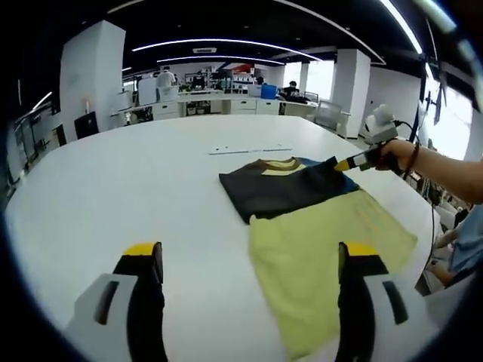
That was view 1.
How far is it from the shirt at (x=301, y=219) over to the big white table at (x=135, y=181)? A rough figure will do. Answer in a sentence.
The actual distance between the shirt at (x=301, y=219) and the big white table at (x=135, y=181) is close to 41 centimetres.
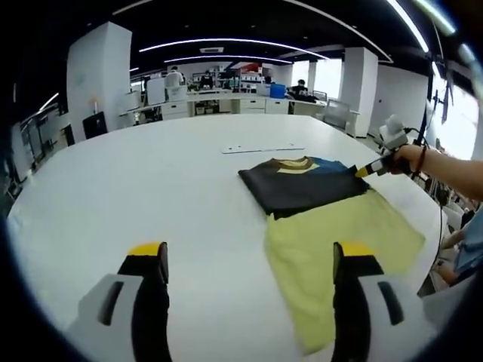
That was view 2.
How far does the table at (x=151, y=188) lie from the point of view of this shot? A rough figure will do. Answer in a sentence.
The range from the camera to the table at (x=151, y=188) is 34 centimetres.
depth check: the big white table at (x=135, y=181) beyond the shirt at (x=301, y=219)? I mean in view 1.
yes
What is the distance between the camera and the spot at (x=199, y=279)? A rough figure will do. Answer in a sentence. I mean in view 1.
From where the picture was taken, the spot at (x=199, y=279) is about 17 centimetres away.
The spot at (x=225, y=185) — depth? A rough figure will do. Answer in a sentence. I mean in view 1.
The depth at the spot at (x=225, y=185) is 34 centimetres.
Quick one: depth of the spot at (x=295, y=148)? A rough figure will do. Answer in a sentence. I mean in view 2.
The spot at (x=295, y=148) lies at roughly 54 centimetres from the camera.
